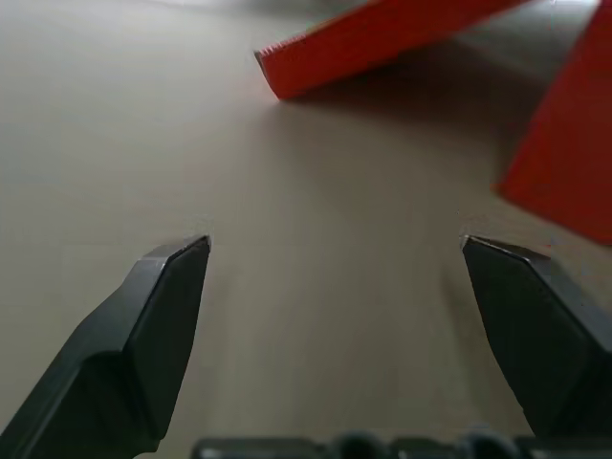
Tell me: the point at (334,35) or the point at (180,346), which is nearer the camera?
the point at (180,346)
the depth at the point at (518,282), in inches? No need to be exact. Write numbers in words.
three inches
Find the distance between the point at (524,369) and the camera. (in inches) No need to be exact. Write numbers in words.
three inches
